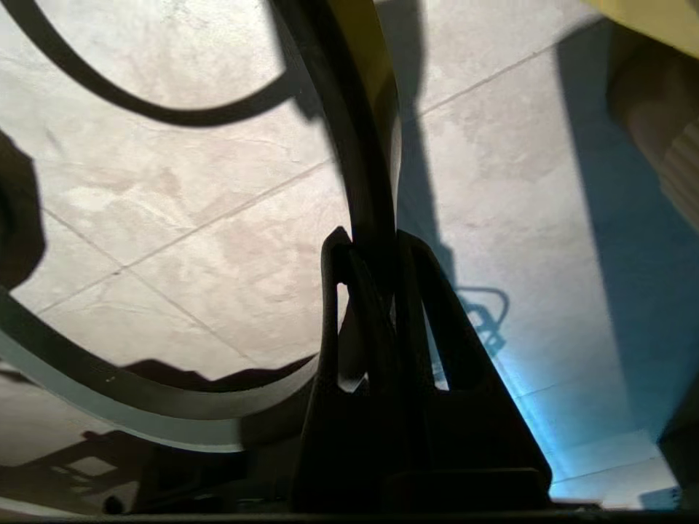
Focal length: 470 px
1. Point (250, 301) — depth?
Around 59.1 centimetres.
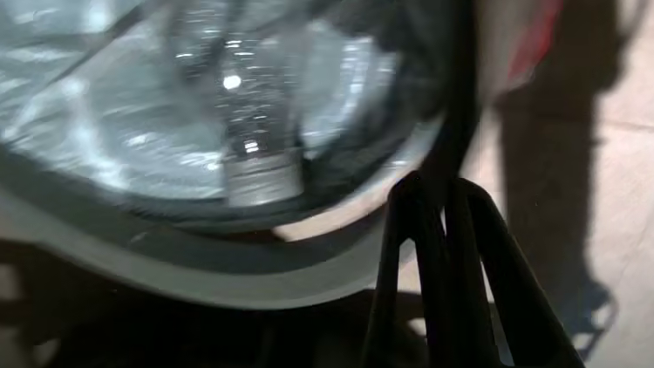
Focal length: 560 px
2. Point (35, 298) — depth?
Around 79.4 centimetres.
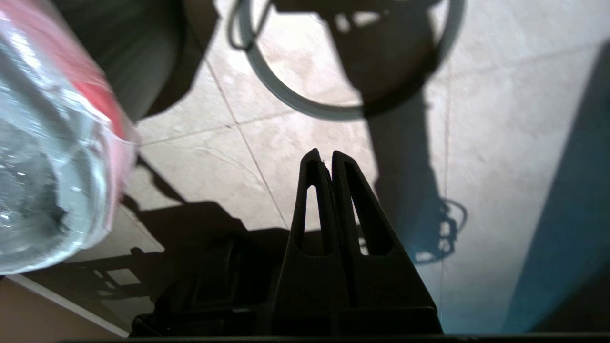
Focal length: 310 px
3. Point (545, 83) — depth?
Around 40.6 centimetres.
